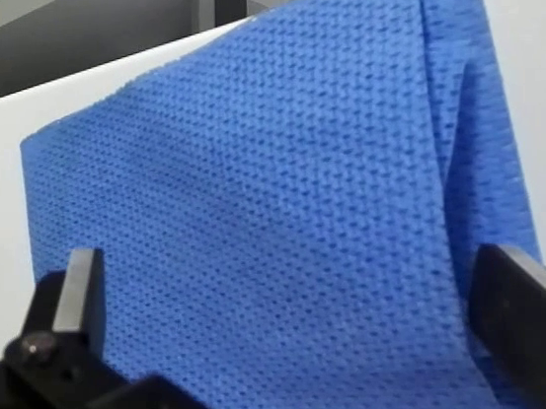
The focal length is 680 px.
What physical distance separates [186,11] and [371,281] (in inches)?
12.93

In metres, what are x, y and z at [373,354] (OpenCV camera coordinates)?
(0.024, 0.038, 0.178)

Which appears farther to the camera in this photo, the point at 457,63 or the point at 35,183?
the point at 35,183

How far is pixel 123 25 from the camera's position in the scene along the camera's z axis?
0.475 meters

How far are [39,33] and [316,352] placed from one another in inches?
15.19

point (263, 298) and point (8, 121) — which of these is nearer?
point (263, 298)

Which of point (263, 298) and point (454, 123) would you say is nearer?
point (454, 123)

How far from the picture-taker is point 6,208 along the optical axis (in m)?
0.310

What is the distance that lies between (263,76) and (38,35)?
344mm

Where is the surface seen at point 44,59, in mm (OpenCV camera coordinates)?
(-194, -124, 550)

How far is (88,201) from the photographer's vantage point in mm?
254

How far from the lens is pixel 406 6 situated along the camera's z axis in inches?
7.20

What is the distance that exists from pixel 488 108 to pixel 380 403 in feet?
0.256

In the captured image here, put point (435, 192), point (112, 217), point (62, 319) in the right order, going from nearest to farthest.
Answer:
1. point (62, 319)
2. point (435, 192)
3. point (112, 217)

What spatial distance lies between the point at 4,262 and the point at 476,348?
22.3 cm

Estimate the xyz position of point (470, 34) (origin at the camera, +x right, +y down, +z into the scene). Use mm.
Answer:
(48, -42, 178)

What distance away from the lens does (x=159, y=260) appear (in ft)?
0.757

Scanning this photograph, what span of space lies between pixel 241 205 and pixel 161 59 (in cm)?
7.8

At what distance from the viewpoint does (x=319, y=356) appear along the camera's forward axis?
18.9 cm

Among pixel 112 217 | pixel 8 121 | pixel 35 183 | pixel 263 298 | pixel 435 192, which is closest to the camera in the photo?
pixel 435 192

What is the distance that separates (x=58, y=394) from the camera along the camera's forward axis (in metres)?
0.100

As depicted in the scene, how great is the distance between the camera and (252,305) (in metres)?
0.206

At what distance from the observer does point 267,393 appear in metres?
0.203
